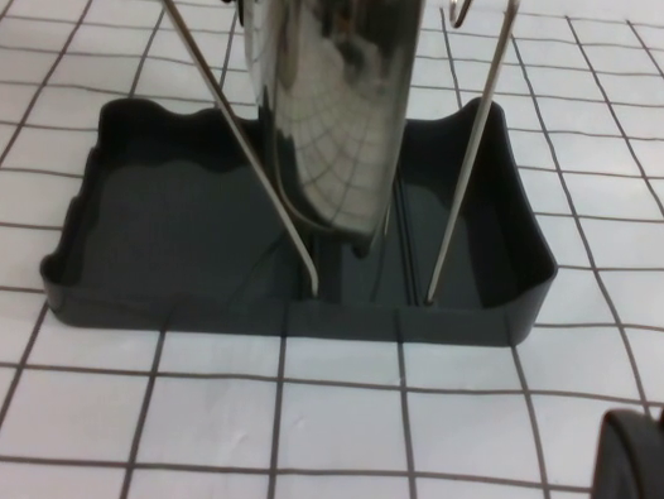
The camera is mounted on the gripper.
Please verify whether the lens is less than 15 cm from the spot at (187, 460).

No.

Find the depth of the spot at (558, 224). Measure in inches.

15.1 in.

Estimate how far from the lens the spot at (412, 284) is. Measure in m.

0.339 m.

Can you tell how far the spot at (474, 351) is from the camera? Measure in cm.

31.0 cm.

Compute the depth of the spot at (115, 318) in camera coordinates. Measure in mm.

294 mm.

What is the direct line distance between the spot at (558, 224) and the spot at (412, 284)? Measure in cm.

9.5 cm.

